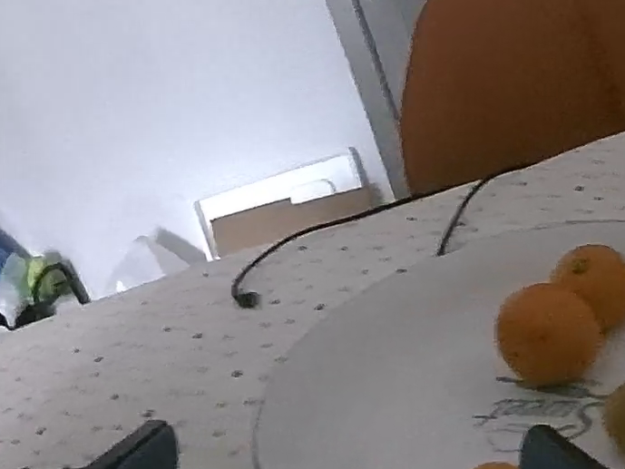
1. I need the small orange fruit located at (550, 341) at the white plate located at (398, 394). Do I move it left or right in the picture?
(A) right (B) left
(B) left
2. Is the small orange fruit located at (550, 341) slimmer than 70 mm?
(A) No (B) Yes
(B) Yes
